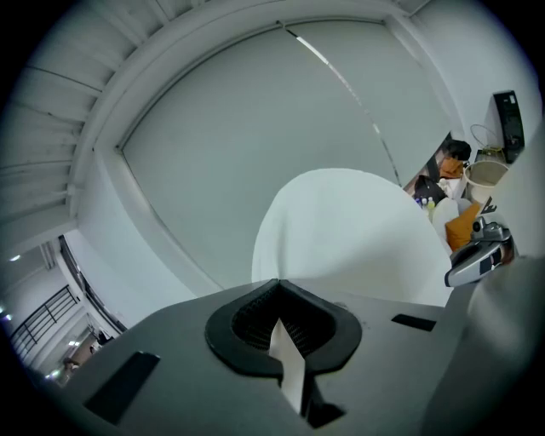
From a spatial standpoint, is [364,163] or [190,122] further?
[364,163]

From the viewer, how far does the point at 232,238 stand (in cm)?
82.8

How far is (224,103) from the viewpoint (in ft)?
1.995

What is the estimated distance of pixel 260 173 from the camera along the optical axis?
2.400ft

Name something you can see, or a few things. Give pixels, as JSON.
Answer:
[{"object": "cushion", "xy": [462, 226]}]

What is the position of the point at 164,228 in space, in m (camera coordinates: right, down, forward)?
(-0.815, 0.093, 0.778)

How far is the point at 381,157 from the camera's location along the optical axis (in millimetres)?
733

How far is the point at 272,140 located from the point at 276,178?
0.229m

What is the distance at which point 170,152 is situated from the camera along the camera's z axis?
0.661m

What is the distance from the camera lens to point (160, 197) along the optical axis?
72.8 cm

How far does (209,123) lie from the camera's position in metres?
0.635

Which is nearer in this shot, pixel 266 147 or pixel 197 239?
pixel 266 147

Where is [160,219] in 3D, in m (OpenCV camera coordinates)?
(-0.848, 0.024, 0.767)

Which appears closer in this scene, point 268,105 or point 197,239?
point 268,105

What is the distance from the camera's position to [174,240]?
2.648ft

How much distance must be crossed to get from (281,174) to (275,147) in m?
0.160

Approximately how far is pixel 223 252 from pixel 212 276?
10.28 inches

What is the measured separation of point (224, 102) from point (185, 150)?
38.6 centimetres
